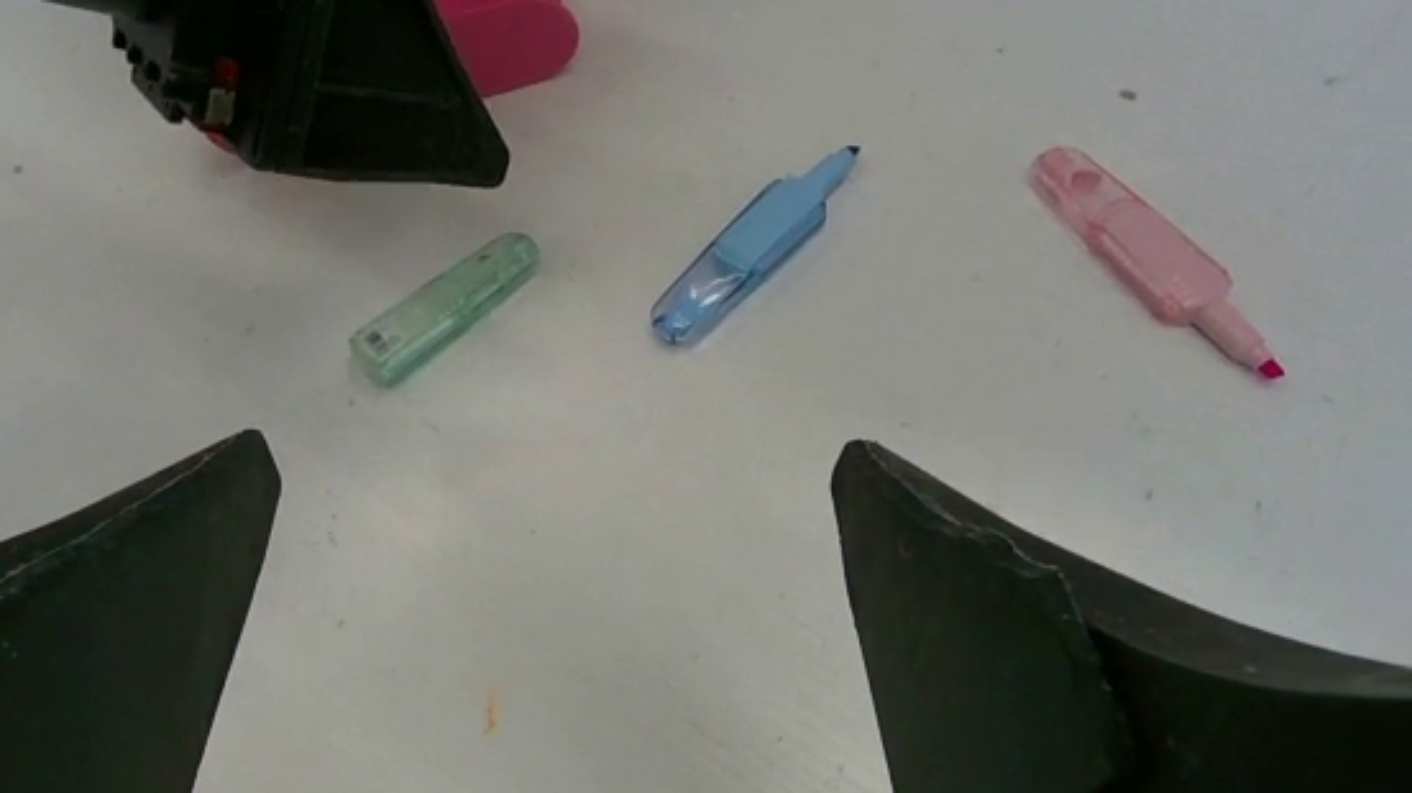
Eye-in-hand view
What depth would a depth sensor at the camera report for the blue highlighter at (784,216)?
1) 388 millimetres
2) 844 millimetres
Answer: 1
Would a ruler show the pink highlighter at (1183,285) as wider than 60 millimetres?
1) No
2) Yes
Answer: 1
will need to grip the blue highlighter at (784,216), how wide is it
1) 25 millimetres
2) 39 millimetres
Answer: 1
